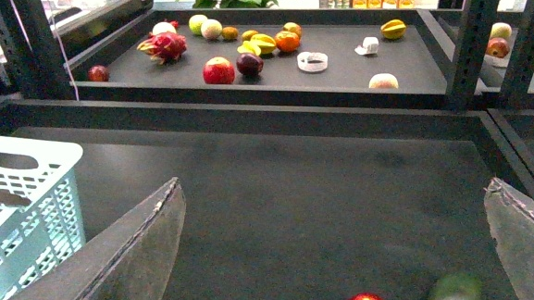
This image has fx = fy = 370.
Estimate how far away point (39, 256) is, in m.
0.478
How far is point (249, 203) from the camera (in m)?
0.701
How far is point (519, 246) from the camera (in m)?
0.085
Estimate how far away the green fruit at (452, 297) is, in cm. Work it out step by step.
True size ≈ 6.6 cm
Endpoints: (428, 297), (480, 297)
Apparent size = 480 - 428 = 52 px
Distance from the camera = focal length · true size / apparent size = 370 · 6.6 / 52 = 47.0 cm
